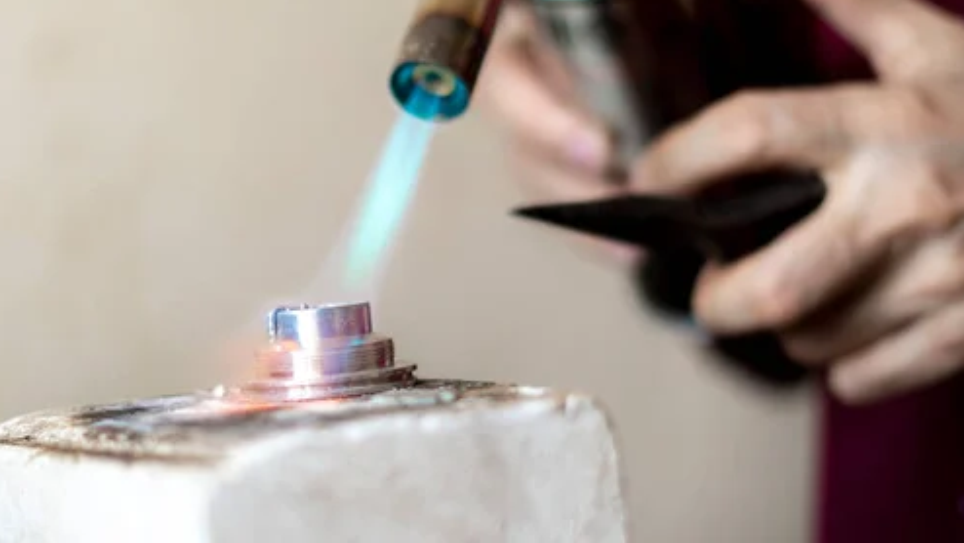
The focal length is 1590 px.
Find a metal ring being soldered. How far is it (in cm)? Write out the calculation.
Location: (321, 358)
Edges: (225, 391), (393, 348)
Span in the image = √((393 - 225)² + (391 - 348)²) = 173 px
Real span ≈ 4.1 cm
Depth = focal length · real span / span in the image = 1590 · 4.1 / 173 = 37.7 cm
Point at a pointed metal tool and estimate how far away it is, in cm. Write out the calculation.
Location: (693, 217)
Edges: (514, 213), (818, 206)
Span in the image = √((818 - 514)² + (213 - 206)²) = 304 px
Real span ≈ 10.3 cm
Depth = focal length · real span / span in the image = 1590 · 10.3 / 304 = 53.9 cm
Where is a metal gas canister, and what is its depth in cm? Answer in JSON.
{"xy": [648, 28], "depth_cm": 53.3}
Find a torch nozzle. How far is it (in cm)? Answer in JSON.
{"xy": [457, 12], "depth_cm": 40.0}
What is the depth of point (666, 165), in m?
0.554
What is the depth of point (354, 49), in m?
0.731
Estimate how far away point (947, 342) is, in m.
0.549
